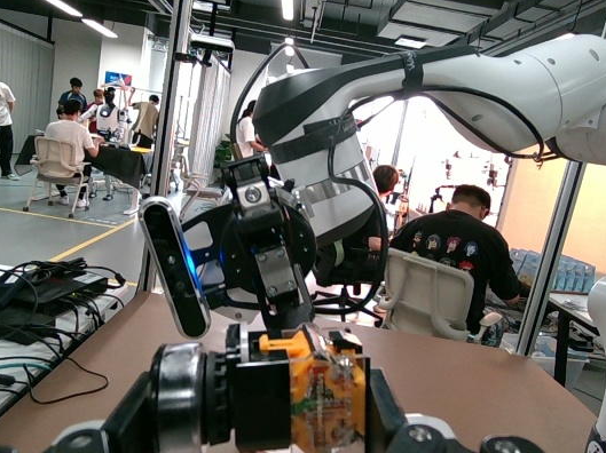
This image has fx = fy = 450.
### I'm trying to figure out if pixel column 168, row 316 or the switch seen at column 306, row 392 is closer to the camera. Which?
The switch seen at column 306, row 392 is nearer.

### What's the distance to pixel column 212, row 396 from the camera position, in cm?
Somewhere near 13 cm.

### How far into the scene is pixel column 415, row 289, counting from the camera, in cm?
Close to 209 cm.

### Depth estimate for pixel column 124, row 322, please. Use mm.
About 1108 mm from the camera.

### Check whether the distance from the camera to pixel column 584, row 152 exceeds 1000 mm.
No

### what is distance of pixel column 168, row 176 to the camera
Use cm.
About 122 cm from the camera.

